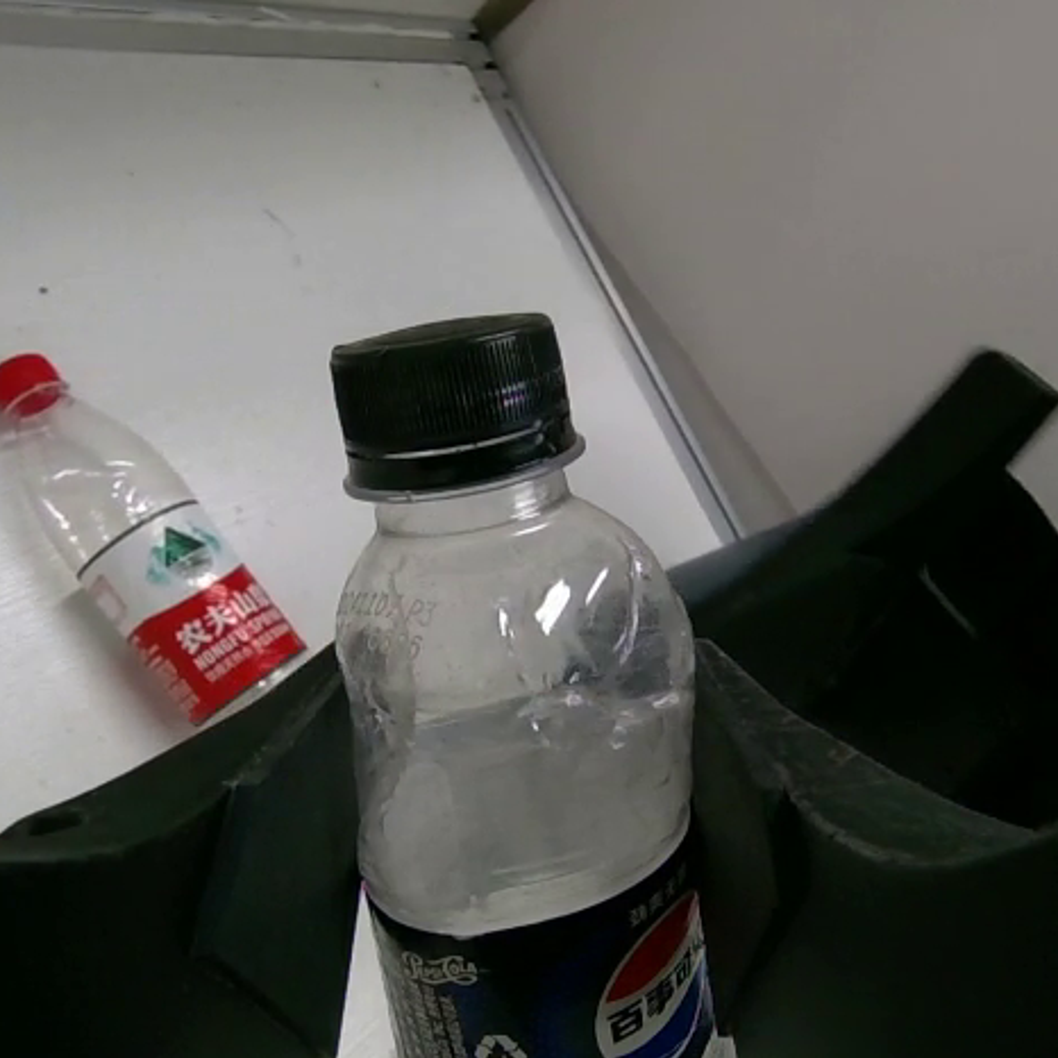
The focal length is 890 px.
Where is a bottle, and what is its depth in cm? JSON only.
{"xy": [511, 641], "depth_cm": 10.5}
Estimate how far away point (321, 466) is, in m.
0.532
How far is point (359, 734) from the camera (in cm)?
11.3
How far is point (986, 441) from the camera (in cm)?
18.0
